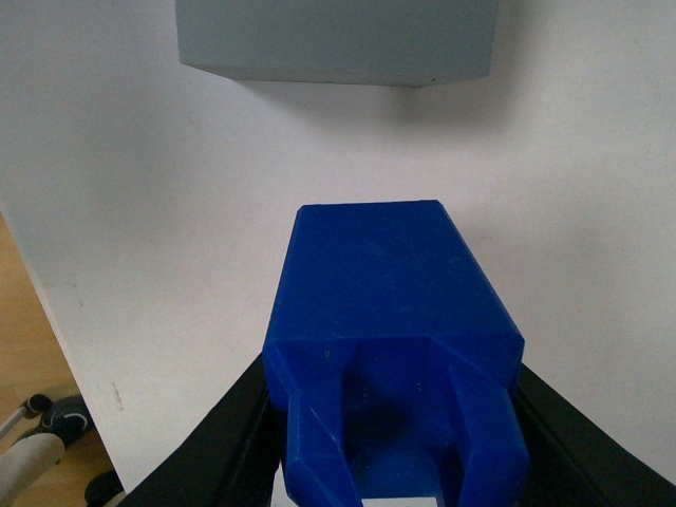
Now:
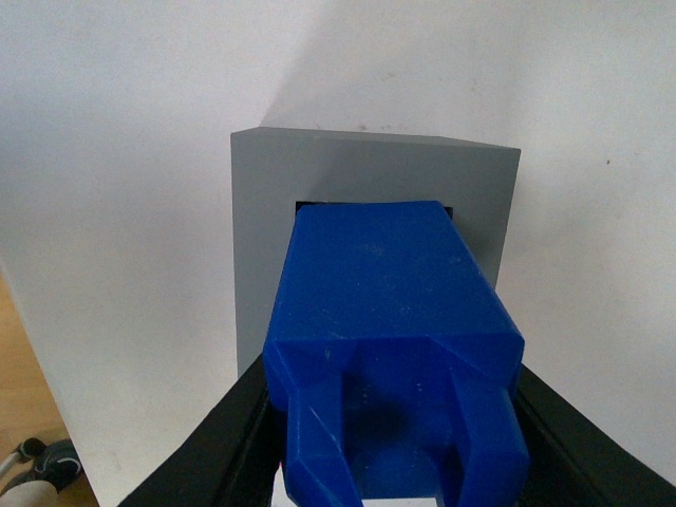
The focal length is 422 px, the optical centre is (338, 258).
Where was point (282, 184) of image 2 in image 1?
out of view
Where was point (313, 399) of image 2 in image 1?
on the gripper
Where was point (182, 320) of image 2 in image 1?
[143, 108]
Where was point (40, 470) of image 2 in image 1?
[47, 425]
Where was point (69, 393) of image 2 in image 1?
[19, 203]
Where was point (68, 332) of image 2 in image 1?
[12, 121]
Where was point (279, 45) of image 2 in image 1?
out of view
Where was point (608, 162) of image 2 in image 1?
out of view
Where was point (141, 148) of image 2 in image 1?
out of view
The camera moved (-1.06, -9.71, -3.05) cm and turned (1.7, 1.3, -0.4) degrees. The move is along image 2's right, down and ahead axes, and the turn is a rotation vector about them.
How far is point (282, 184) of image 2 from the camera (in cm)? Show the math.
In image 1: out of view, so can't triangulate
Depth ≈ 12.5 cm
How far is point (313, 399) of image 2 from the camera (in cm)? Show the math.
In image 1: it moves with the camera, so can't triangulate
Depth ≈ 6.8 cm
